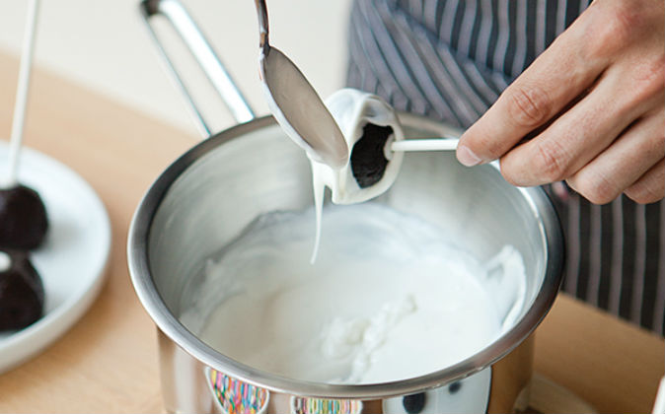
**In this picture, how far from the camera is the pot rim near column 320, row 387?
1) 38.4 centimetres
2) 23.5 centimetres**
1

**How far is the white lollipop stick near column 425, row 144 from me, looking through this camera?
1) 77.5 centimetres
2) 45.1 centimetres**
2

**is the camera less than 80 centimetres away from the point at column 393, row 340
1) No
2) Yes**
2

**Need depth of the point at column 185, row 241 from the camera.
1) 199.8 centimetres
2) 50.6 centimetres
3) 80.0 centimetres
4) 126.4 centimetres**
2

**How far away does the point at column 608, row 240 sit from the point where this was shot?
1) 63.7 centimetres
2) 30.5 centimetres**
1

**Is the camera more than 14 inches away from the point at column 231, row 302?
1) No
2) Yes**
2

